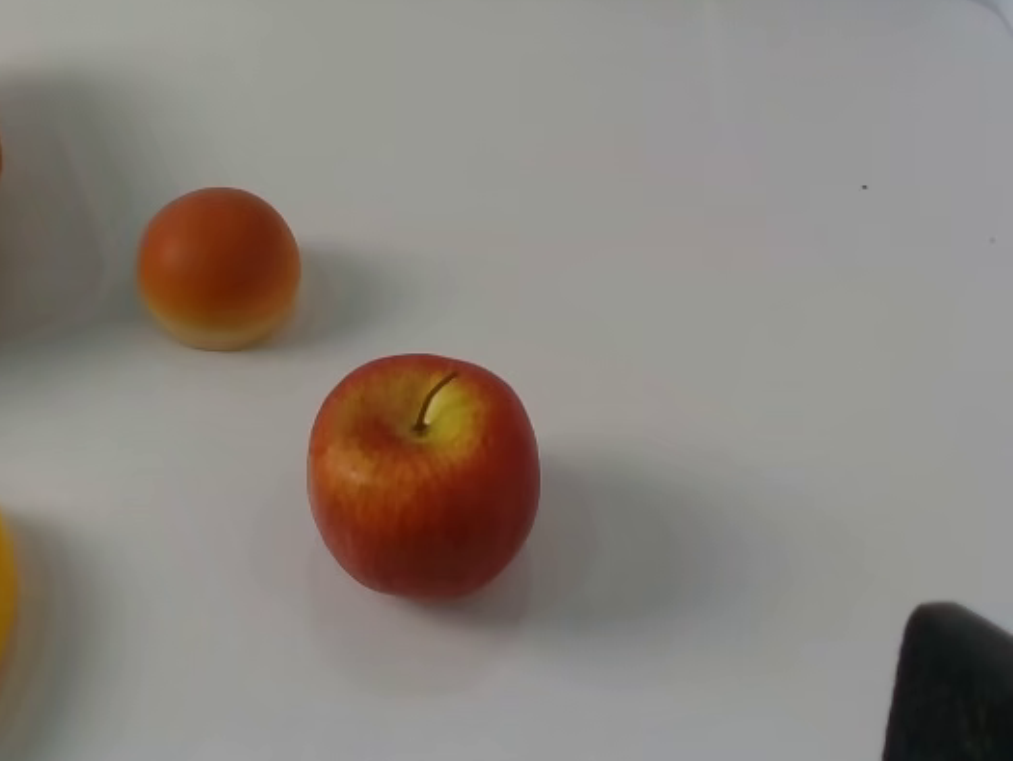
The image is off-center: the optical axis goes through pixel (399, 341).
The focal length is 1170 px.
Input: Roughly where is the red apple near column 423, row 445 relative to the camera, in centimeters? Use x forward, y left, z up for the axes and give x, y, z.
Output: (37.2, -0.7, -3.3)
